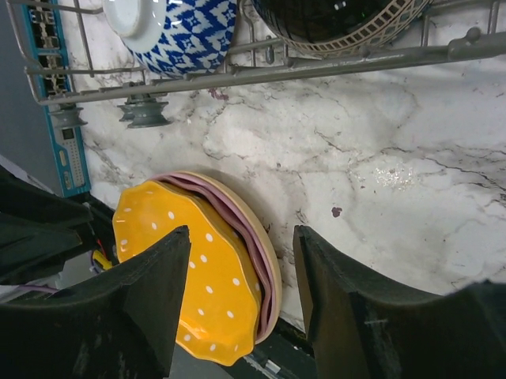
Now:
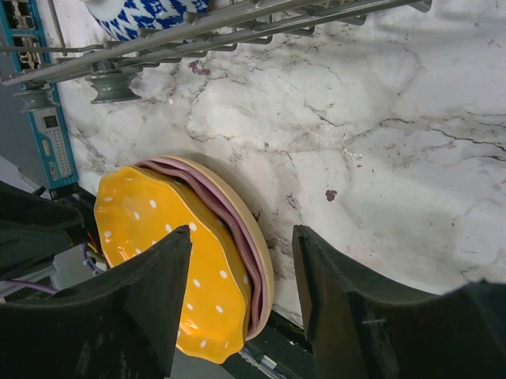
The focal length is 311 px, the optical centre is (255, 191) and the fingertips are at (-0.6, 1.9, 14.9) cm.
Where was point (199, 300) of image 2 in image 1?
[211, 306]
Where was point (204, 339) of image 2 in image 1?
[213, 343]
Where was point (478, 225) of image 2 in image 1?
[466, 241]
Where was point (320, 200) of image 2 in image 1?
[326, 216]
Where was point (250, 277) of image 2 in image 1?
[261, 285]
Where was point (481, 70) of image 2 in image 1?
[467, 111]
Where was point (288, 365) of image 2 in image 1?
[291, 370]
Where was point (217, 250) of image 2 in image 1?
[232, 259]
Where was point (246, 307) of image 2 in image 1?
[257, 313]
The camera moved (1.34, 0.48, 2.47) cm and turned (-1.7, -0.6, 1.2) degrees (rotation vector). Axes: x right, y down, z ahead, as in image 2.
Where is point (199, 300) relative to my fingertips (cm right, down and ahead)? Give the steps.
Same point in image 1: (211, 306)
Lens distortion: small
Corrected for the turn = (211, 306) rotated by (1.7, 0.6, -1.2) degrees = (217, 296)
Disparity in x = 217 - 199 = 18 px
Pixels from centre = 217 - 255 = -38 px
Depth = (focal length · move right - pixels from centre · move ahead) / disparity = (311 · 1.34 - (-38) · 2.47) / 18 = (416.74 - (-93.86)) / 18 = 510.6 / 18 = 28.4 cm
Right of the camera = (x - centre x) · depth / focal length = (199 - 255) · 28.4 / 311 = -5.1 cm
Down from the camera = (y - centre y) · depth / focal length = (300 - 191) · 28.4 / 311 = 10.0 cm
From the fingertips = (right, down, depth) - fingertips = (-5.1, 10.0, 28.4) - (-0.6, 1.9, 14.9) = (-4.5, 8.1, 13.5) cm
Between the fingers? no
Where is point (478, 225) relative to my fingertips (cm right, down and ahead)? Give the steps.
Same point in image 1: (466, 241)
Lens distortion: small
Corrected for the turn = (466, 241) rotated by (1.7, 0.6, -1.2) degrees = (471, 227)
Disparity in x = 471 - 478 = -7 px, too small to triangulate
Depth by eye ≈ 16.5 cm
Right of the camera ≈ 12.0 cm
Down from the camera ≈ 1.8 cm
From the fingertips = (right, down, depth) - fingertips = (12.0, 1.8, 16.5) - (-0.6, 1.9, 14.9) = (12.6, -0.1, 1.6) cm
Between the fingers? no
